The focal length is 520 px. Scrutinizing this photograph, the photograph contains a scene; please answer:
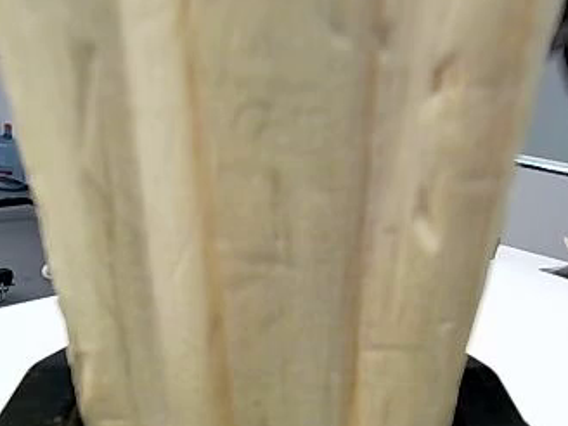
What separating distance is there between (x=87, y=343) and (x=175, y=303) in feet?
0.04

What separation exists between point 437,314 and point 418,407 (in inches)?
0.44

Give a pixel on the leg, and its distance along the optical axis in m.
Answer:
(260, 276), 0.053 m

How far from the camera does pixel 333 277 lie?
5.3cm

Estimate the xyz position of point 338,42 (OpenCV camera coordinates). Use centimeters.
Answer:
(0.5, -1.5, 4.9)

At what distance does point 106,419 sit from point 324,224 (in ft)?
0.11

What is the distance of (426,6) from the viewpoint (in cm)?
4.8

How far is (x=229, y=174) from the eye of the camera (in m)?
0.05

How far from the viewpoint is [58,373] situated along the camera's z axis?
67 millimetres

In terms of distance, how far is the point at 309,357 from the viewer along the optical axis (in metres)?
0.05

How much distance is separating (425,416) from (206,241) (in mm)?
31

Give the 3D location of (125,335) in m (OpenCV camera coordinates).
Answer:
(-0.017, 0.013, 0.055)

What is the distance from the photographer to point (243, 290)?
53mm

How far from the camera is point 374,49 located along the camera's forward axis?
49 mm

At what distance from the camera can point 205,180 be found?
5.1cm
